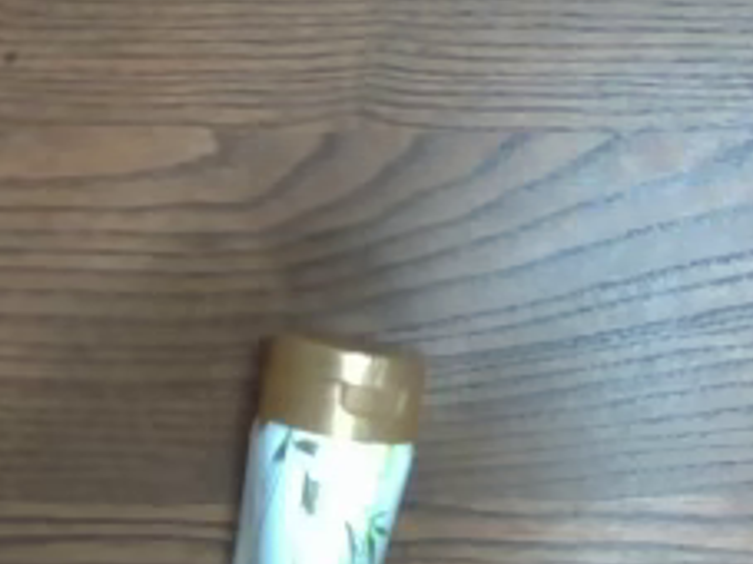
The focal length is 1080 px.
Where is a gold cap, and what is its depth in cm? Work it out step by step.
Pixel: (340, 389)
Endpoints: (264, 374), (421, 405)
Size in the image = √((421 - 264)² + (405 - 374)²) = 160 px
Physical size ≈ 4.6 cm
Distance = focal length × physical size / size in the image = 1080 × 4.6 / 160 = 31.1 cm
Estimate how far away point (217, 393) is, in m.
0.350
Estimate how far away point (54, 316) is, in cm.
35.1
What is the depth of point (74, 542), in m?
0.346
